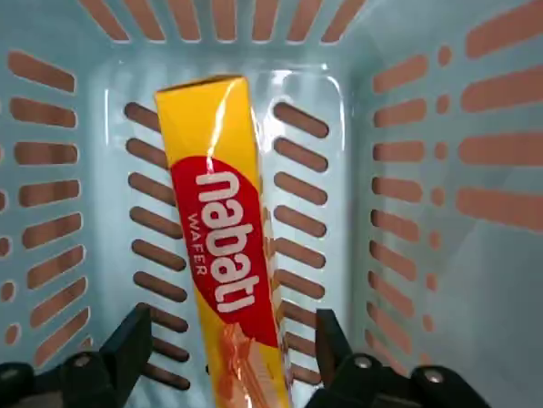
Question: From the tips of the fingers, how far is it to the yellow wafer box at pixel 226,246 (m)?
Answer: Something like 0.041 metres.

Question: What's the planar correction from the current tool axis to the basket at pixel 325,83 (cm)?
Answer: Move the gripper 5.2 centimetres to the right and 11.8 centimetres up.

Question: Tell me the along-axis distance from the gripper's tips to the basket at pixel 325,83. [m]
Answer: 0.083 metres or so.

